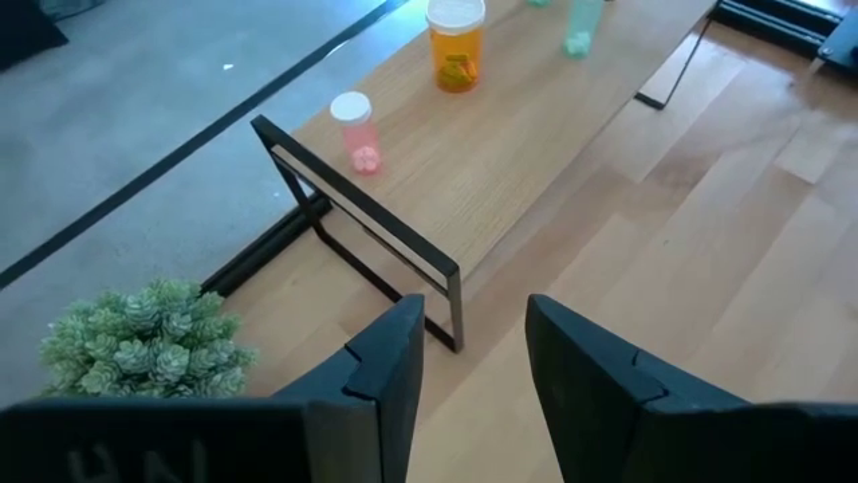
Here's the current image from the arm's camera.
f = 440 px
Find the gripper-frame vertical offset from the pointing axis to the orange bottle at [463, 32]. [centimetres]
up 9.4 centimetres
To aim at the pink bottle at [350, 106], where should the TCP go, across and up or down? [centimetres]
left 6.5 centimetres, then up 4.4 centimetres
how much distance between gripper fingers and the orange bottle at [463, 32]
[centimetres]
27.2 centimetres
